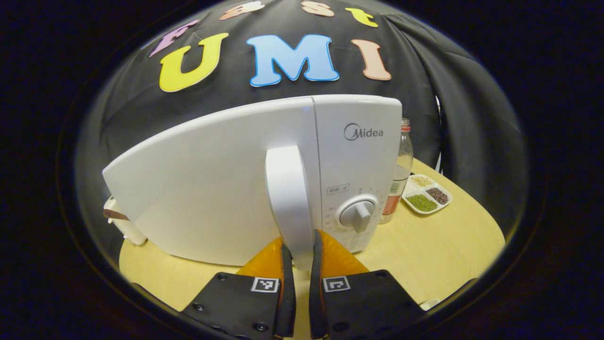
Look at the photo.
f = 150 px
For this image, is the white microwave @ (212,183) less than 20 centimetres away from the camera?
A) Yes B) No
A

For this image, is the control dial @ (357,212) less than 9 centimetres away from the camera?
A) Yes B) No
B

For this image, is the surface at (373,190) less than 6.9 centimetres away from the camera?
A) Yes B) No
B

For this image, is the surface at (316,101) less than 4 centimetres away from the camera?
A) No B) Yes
A

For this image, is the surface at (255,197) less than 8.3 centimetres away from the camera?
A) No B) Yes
A

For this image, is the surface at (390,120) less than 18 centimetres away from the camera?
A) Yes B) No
A

